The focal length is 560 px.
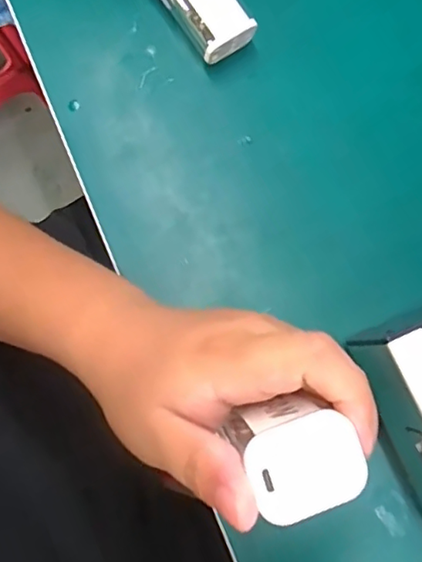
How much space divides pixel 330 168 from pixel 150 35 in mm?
159

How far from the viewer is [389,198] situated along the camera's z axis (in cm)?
38.2

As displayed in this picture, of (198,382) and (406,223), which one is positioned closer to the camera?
(198,382)

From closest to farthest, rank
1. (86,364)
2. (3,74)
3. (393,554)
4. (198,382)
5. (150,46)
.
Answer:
1. (198,382)
2. (86,364)
3. (393,554)
4. (150,46)
5. (3,74)

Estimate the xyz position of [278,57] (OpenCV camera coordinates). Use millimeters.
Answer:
(50, -164, 397)

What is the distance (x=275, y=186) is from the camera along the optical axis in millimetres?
378

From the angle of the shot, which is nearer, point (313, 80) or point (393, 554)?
point (393, 554)

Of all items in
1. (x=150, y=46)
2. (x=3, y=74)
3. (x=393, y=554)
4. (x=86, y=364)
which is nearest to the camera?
(x=86, y=364)

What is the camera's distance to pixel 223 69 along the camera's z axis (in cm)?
38.7

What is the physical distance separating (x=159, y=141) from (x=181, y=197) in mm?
43

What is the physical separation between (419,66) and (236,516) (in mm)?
333

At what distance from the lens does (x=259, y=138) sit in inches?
14.94

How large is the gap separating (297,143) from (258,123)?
30 millimetres

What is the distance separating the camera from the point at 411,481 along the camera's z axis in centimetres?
34.8

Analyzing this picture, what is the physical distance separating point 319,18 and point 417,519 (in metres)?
0.336

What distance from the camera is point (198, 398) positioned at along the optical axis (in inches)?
8.72

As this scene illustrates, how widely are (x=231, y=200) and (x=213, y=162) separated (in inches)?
1.18

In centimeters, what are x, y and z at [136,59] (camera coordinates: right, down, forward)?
(-5.2, -15.7, 38.3)

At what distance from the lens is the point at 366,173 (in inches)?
15.12

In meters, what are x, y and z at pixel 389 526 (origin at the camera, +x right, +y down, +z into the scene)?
(0.104, 0.141, 0.353)

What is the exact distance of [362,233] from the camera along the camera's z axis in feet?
1.238

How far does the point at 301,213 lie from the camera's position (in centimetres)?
37.7
